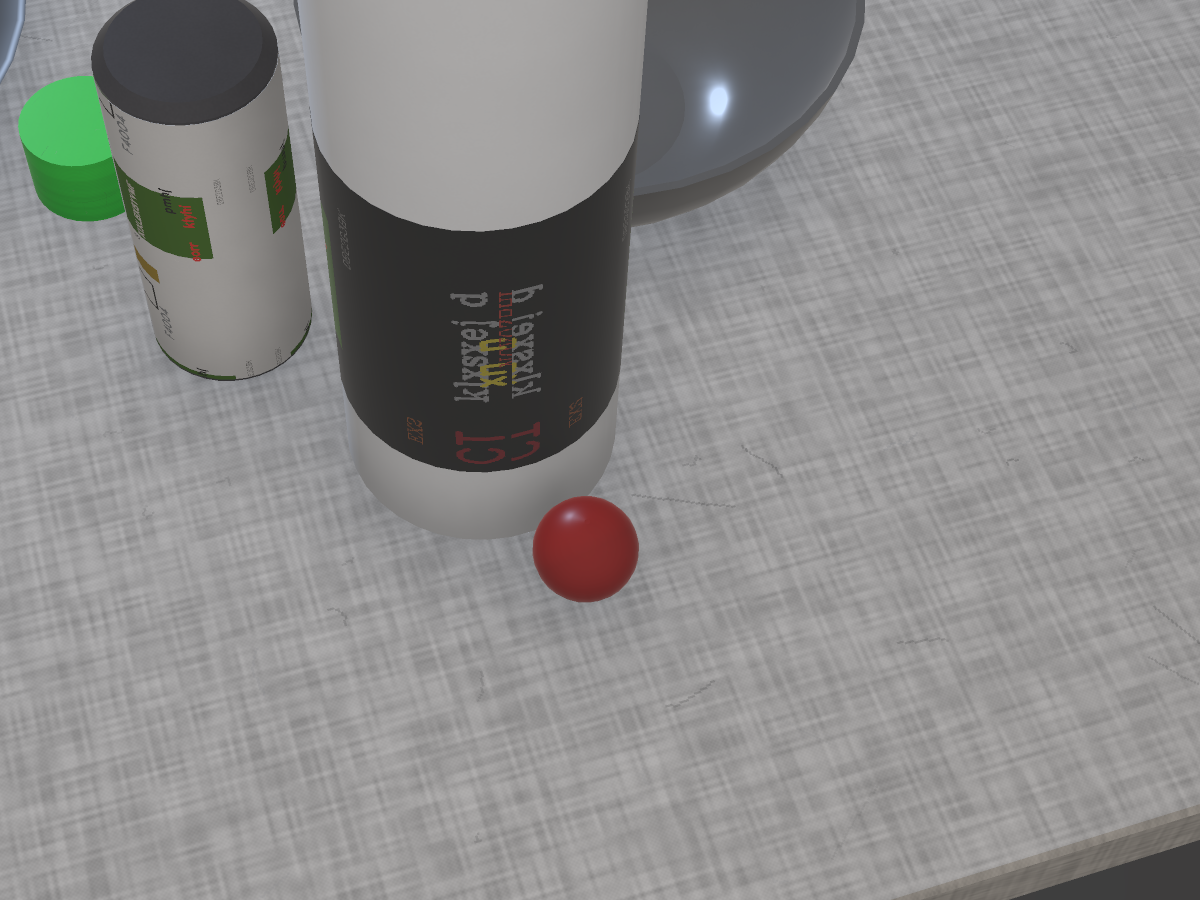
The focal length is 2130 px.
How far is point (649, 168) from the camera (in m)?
0.757
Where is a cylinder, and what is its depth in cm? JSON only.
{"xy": [70, 151], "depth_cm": 71.9}
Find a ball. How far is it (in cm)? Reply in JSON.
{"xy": [585, 549], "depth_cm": 64.0}
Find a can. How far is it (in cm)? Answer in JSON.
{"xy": [207, 181], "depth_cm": 61.8}
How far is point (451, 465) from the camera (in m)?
0.641
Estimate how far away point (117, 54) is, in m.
0.604
